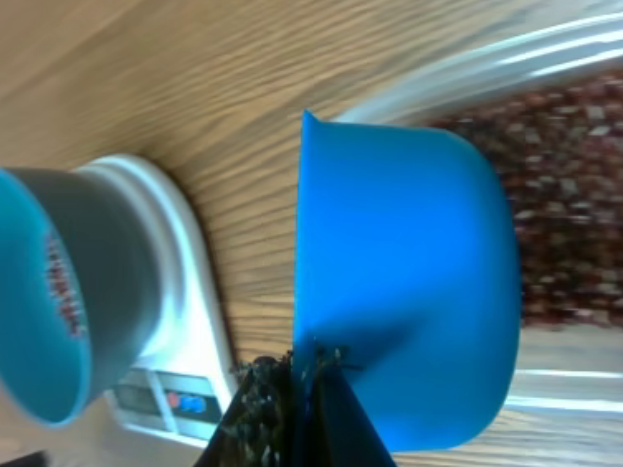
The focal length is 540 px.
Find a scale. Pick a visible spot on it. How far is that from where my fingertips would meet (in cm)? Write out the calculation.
Where the fingertips would meet: at (308, 387), depth ~ 9.5 cm
Scale: at (172, 396), depth ~ 39.6 cm
Ahead = object depth - fingertip depth = 39.6 - 9.5 = 30.1 cm
Right of the fingertips ~ -10.1 cm
Down from the fingertips ~ 11.8 cm
Distance = sqrt(ahead**2 + right**2 + down**2) = sqrt(30.1**2 + (-10.1)**2 + 11.8**2) = 33.9 cm
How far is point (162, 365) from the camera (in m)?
0.392
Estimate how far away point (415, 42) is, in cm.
25.6
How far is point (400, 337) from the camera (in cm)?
10.3
